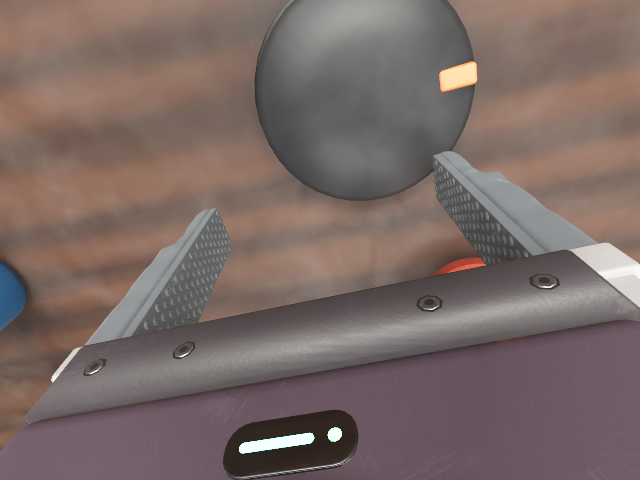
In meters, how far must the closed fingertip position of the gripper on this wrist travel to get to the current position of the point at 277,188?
0.057

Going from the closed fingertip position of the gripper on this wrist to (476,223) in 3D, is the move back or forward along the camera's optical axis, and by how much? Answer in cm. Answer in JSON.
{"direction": "back", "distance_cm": 5.8}

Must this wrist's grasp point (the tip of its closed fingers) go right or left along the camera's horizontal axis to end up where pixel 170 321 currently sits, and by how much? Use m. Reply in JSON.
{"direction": "left", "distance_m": 0.055}

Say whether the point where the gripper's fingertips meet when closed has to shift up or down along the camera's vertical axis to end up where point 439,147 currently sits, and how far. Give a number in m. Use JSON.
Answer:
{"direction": "up", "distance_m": 0.029}

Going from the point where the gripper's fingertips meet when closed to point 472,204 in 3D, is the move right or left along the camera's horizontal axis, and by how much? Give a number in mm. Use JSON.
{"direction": "right", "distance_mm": 51}

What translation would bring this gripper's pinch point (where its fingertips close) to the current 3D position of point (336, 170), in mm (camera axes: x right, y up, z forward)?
(6, 18, 5)

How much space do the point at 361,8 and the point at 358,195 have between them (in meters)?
0.087

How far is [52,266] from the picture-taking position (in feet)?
0.856

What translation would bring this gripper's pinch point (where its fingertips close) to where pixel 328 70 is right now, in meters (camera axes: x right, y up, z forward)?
(0.001, 0.060, -0.019)

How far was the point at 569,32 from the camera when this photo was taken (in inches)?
7.40

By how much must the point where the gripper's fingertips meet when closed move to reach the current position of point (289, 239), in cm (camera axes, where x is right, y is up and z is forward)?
(-2.4, -1.9, 6.4)

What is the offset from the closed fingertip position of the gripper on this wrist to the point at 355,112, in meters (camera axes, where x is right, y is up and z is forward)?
(0.014, 0.043, -0.010)

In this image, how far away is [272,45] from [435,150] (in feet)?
0.311

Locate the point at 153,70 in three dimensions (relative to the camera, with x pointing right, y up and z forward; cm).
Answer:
(-9.2, 9.4, 19.8)

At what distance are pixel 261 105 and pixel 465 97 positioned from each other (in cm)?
10.0

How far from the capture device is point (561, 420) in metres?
0.043

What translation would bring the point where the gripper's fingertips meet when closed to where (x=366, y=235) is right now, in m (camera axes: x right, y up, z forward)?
(0.029, -0.016, 0.062)

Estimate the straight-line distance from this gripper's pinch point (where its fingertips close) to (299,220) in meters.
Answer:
0.060

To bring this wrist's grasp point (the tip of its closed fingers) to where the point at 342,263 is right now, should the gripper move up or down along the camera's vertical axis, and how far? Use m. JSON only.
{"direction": "down", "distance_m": 0.036}

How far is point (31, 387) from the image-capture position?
324 millimetres
